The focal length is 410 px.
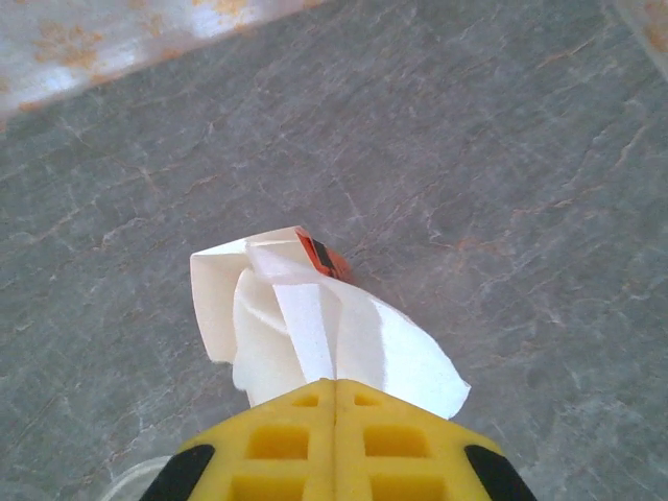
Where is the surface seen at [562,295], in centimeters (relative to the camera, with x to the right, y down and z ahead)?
(15.9, 3.5, 28.9)

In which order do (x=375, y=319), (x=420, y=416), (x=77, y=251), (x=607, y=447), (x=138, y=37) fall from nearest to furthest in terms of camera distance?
(x=420, y=416) < (x=375, y=319) < (x=607, y=447) < (x=77, y=251) < (x=138, y=37)

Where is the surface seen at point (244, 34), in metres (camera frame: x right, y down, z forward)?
(-0.087, -0.198, 0.378)

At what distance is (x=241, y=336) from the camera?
17.7 cm

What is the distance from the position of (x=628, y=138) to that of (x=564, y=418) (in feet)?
0.715

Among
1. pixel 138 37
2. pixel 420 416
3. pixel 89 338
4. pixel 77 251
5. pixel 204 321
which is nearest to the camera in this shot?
pixel 420 416

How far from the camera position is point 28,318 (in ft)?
1.055

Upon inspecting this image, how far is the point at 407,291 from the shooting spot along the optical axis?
0.300 metres

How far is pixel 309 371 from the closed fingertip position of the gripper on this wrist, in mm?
60

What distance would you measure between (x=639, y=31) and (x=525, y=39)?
3.66 inches

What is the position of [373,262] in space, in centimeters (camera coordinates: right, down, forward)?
(2.6, 1.2, 30.8)

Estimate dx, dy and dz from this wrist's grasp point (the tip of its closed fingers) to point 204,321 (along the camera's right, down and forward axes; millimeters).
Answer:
(-62, -1, 94)

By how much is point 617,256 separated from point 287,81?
0.975 ft

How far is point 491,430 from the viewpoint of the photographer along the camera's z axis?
27.0 cm

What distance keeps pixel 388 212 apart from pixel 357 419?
0.836 ft

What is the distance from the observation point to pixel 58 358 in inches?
12.23

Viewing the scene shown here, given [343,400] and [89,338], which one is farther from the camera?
[89,338]

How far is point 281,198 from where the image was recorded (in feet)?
1.079

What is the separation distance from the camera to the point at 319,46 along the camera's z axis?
14.40 inches

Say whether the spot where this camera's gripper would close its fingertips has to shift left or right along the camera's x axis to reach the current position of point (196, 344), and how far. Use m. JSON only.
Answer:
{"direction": "left", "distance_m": 0.106}

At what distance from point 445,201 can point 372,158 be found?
6.8 centimetres

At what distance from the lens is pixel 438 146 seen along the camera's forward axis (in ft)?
1.077

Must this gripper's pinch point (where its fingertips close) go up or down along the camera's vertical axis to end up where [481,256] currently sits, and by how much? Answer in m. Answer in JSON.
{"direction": "up", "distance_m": 0.028}

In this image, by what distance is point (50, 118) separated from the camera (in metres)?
0.372

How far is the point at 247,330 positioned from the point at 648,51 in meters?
0.389

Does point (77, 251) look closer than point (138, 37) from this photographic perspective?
Yes

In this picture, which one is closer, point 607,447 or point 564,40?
point 607,447
